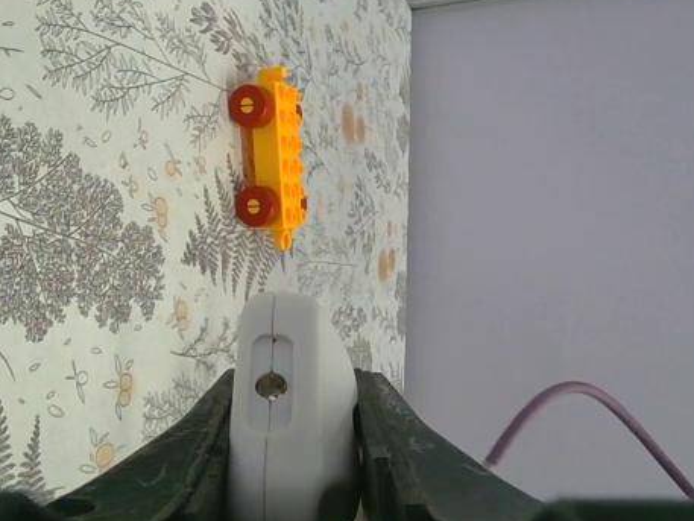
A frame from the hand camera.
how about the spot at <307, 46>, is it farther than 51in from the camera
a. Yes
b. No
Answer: b
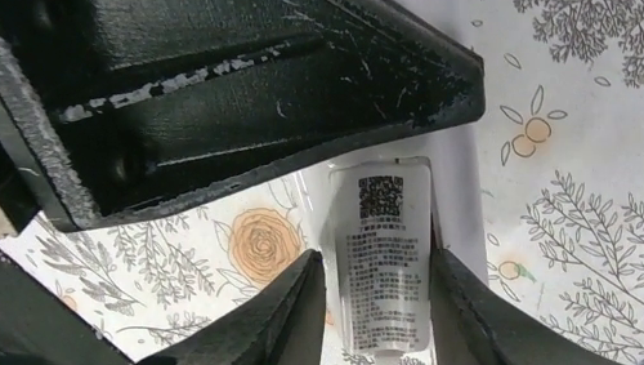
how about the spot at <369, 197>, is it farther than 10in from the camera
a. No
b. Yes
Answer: a
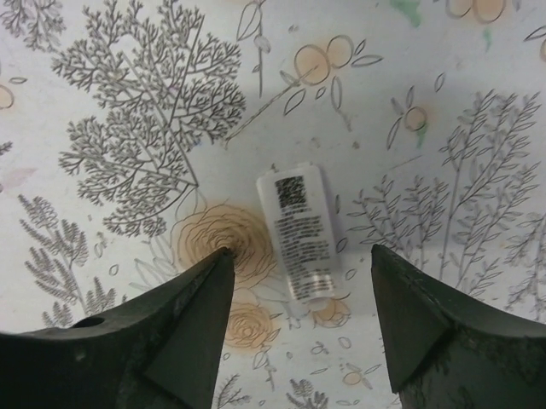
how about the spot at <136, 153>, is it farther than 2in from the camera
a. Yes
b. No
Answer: a
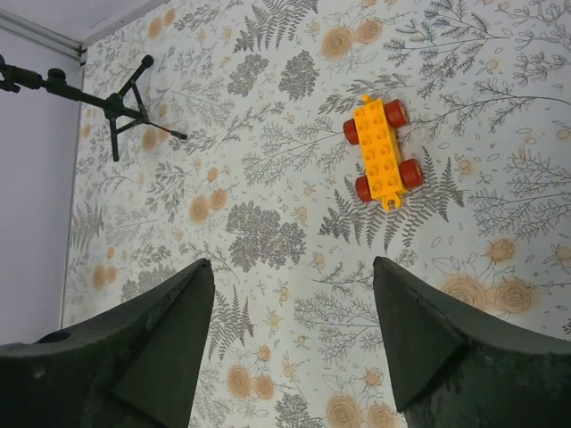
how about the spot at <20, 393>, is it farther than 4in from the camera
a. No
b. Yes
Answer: a
